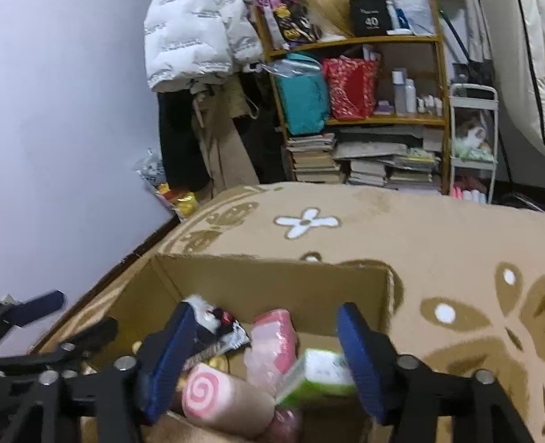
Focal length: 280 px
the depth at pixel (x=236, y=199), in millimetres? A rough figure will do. 654 millimetres.
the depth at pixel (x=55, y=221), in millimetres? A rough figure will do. 889 millimetres.
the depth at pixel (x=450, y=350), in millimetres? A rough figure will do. 225 millimetres.
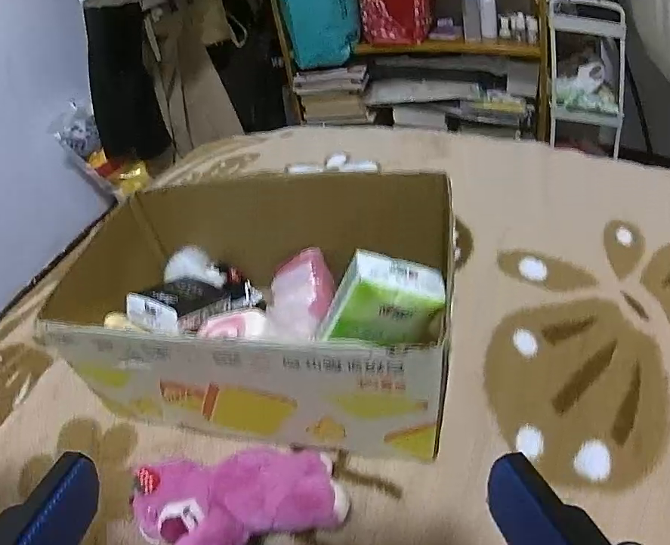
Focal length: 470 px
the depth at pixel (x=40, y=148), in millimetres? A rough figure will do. 1099 millimetres.
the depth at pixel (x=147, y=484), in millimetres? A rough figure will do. 211 millimetres.
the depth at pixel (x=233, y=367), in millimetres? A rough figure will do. 227 millimetres.
